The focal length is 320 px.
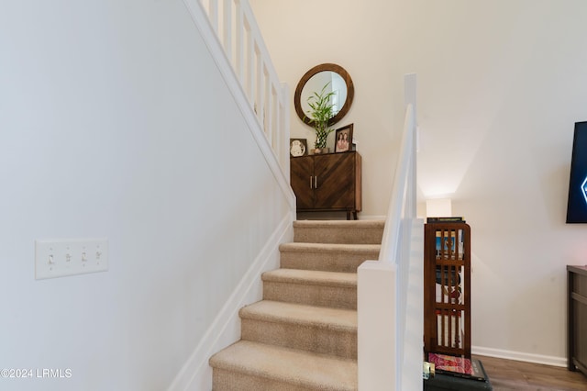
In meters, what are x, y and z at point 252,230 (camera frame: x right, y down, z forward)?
(-0.27, 0.23, 2.10)

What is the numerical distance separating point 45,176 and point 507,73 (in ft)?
11.9

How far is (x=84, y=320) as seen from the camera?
1107 mm

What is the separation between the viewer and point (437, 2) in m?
3.24

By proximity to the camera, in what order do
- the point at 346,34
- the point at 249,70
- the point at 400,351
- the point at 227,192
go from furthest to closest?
the point at 346,34
the point at 249,70
the point at 227,192
the point at 400,351

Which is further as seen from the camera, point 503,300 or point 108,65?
point 503,300

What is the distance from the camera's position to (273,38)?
4.10m

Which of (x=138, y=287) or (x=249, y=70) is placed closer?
(x=138, y=287)

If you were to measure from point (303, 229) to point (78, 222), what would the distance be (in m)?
1.72

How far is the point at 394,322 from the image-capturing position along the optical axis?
96 centimetres

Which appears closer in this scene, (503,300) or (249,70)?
(249,70)

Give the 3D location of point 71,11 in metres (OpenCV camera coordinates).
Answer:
(-0.77, -0.64, 1.10)

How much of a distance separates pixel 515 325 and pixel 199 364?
2.86 meters

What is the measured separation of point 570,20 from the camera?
280 cm

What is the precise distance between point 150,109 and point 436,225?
2.42 meters

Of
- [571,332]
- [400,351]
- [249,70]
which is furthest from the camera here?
[571,332]

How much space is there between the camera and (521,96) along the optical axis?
2.95 meters

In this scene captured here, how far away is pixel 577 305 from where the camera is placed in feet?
8.61

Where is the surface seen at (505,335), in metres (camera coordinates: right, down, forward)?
(1.96, 1.29, 2.93)

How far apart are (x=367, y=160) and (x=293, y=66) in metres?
1.52

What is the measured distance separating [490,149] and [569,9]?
1.34 meters

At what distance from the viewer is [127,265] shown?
4.14ft

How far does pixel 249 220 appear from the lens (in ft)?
6.80
